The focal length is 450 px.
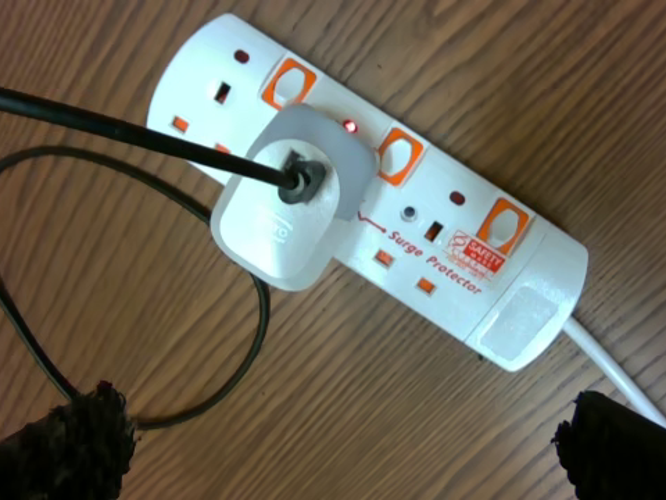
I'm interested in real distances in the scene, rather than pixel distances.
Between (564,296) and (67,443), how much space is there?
7.12 inches

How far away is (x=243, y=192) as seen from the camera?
0.17m

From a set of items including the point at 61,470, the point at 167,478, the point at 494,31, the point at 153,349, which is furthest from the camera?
the point at 167,478

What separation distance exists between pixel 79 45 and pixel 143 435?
22.3 centimetres

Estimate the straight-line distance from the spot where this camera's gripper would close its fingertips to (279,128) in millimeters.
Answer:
107

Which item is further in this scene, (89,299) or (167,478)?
(167,478)

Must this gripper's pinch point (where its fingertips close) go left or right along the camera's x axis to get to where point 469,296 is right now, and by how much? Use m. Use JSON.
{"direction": "right", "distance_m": 0.055}

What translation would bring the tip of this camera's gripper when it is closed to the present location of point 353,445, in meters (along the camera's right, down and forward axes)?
(0.007, 0.076, 0.160)

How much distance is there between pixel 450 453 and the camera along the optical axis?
0.803ft

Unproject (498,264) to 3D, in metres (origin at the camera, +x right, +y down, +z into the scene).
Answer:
(0.071, 0.006, 0.189)

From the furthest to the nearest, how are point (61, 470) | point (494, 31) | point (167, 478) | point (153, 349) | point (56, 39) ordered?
point (167, 478) → point (153, 349) → point (56, 39) → point (494, 31) → point (61, 470)

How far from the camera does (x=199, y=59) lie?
194 millimetres

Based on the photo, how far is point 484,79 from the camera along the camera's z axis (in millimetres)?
197

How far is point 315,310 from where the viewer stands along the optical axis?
0.24m

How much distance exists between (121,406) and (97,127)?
60mm

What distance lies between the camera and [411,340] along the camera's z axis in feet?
0.77

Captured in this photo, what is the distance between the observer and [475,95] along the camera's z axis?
0.654 ft

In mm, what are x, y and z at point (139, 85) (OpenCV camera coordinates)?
(-96, -82, 229)

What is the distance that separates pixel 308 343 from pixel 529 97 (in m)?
0.16

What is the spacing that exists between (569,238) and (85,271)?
25.3cm

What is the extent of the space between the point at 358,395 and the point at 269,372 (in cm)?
5.1

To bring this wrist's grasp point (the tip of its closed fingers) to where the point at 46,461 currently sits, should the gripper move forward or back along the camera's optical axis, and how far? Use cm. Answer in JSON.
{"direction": "back", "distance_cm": 2.3}

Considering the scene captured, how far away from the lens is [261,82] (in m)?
0.19

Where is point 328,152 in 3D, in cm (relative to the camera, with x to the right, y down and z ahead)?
(-0.1, -3.4, 15.7)

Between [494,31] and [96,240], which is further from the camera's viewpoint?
[96,240]

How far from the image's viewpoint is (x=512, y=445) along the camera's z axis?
236 millimetres
